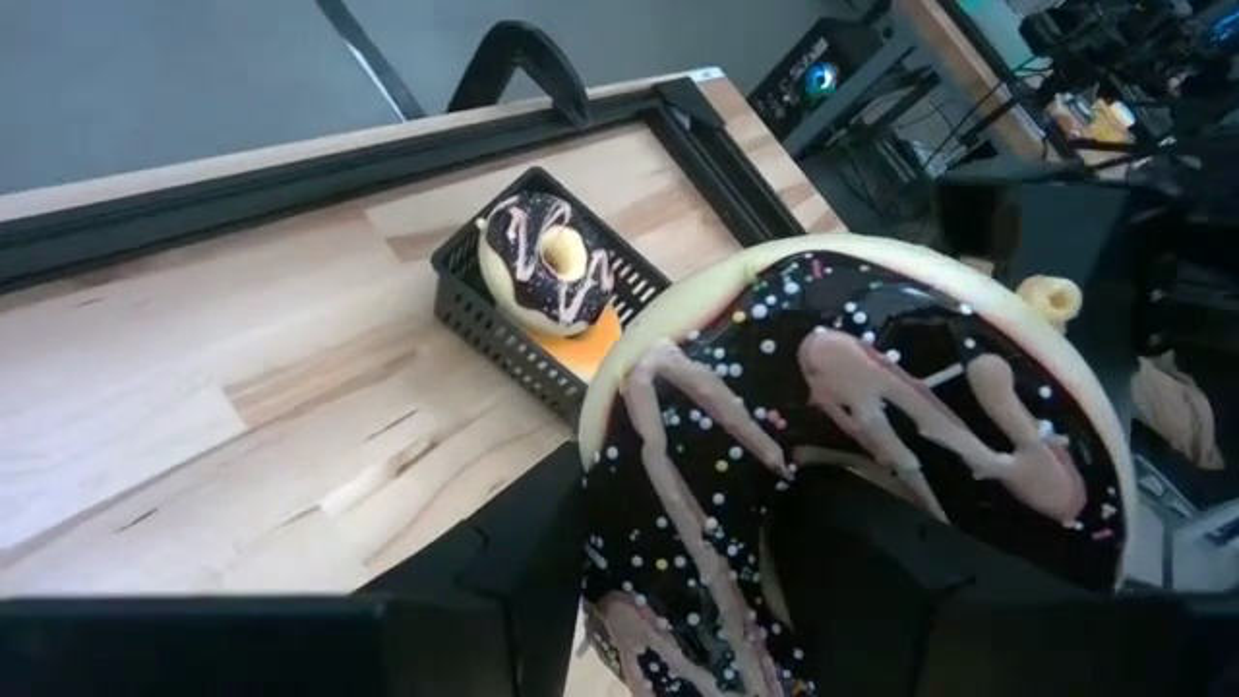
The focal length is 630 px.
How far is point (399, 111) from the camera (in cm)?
162.5
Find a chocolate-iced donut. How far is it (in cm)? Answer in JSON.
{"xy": [544, 258], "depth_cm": 33.9}
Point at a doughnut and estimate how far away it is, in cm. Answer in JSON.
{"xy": [837, 355], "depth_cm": 7.8}
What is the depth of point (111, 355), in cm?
26.3
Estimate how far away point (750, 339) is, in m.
0.079
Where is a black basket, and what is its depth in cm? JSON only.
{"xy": [467, 310], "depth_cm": 33.9}
